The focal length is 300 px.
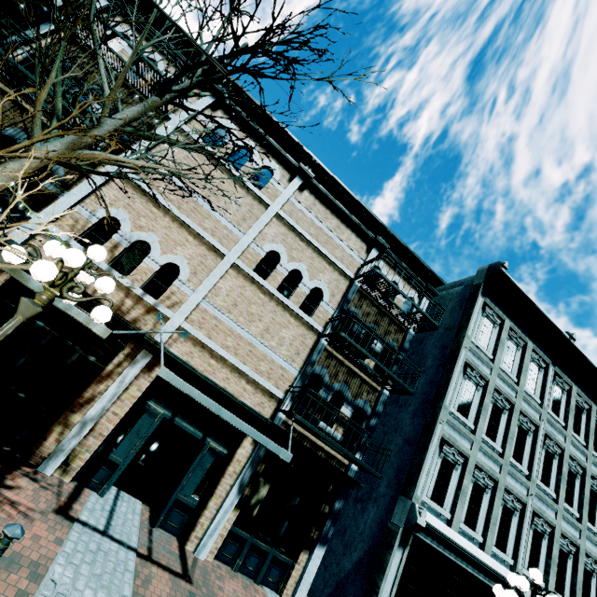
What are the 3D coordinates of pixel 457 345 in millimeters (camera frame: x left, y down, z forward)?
(-6102, 1807, 11453)

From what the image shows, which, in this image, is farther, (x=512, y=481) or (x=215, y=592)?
(x=512, y=481)

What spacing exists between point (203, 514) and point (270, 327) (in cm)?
510

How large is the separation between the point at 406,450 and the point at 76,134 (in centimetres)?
1174

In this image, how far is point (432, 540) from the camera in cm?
874

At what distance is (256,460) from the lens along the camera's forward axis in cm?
816

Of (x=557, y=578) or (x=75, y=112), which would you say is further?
(x=557, y=578)

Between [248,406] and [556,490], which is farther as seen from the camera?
[556,490]

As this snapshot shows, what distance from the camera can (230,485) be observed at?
25.9 feet

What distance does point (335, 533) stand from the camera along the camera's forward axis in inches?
408

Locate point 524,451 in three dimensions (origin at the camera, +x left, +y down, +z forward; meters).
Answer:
(-8.81, 5.94, 11.62)

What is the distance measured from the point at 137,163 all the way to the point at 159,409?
601cm

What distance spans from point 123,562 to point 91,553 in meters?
0.61

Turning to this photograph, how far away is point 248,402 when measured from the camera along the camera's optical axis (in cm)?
857

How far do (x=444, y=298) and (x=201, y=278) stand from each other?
36.9 feet

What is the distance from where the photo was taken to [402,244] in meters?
12.2

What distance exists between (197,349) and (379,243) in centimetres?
787

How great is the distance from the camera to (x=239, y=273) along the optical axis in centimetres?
934

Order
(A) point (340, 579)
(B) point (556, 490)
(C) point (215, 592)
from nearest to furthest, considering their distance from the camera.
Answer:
1. (C) point (215, 592)
2. (A) point (340, 579)
3. (B) point (556, 490)

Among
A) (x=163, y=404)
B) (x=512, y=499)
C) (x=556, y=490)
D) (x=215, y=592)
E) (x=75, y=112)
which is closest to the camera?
(x=75, y=112)

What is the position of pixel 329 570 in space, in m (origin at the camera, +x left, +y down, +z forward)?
(-1.00, 8.73, 9.58)

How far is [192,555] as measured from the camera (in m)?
7.04

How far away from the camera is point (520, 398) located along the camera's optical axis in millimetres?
11992
